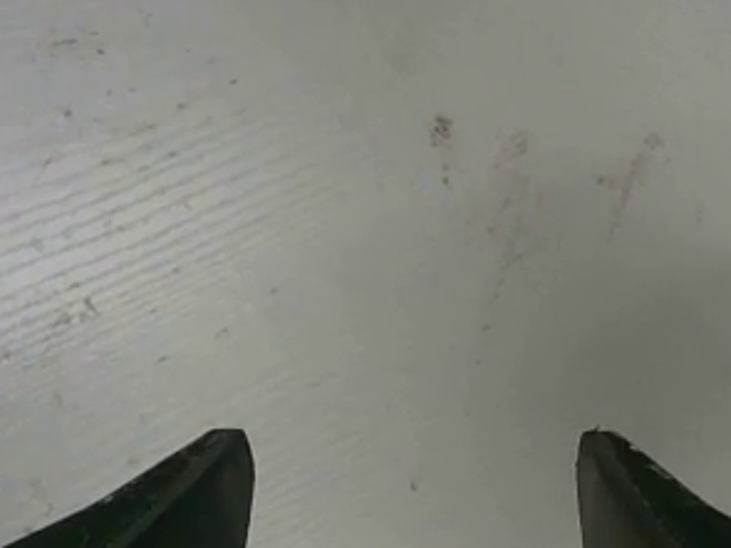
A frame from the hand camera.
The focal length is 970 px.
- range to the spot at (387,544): 26.5cm
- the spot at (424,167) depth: 30.8cm
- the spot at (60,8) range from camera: 26.5cm
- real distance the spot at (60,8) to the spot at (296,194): 7.8cm
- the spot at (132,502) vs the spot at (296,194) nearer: the spot at (132,502)
